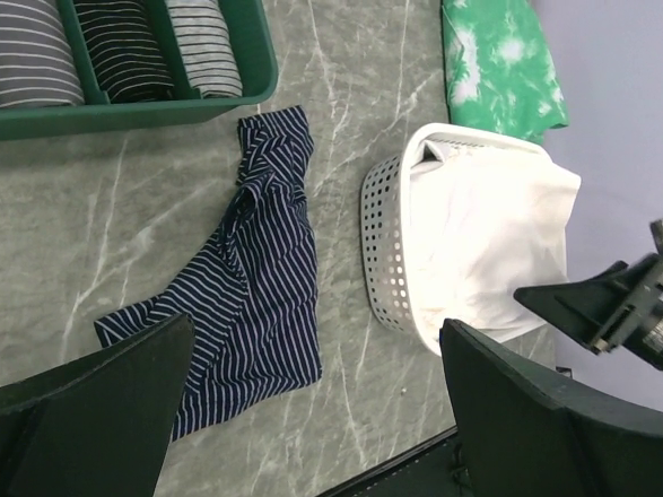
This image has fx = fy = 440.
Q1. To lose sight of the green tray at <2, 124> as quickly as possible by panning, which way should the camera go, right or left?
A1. right

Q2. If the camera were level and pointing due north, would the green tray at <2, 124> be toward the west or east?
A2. west

